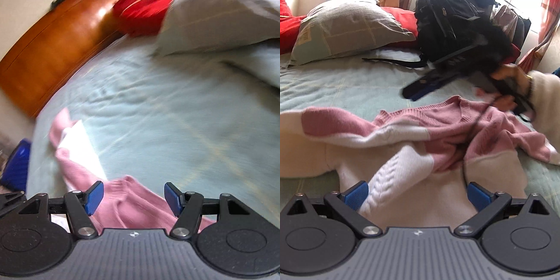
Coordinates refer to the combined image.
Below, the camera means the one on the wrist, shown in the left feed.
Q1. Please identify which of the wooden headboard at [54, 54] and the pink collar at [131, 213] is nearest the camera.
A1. The pink collar.

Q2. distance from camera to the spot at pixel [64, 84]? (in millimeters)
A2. The depth is 1043 millimeters.

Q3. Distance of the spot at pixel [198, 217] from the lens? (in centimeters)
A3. I'd estimate 6.5 centimeters.

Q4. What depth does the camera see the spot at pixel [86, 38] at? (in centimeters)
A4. It's roughly 96.3 centimeters from the lens.

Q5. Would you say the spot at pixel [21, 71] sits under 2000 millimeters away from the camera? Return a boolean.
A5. true

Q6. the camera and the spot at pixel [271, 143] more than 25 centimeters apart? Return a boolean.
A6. false

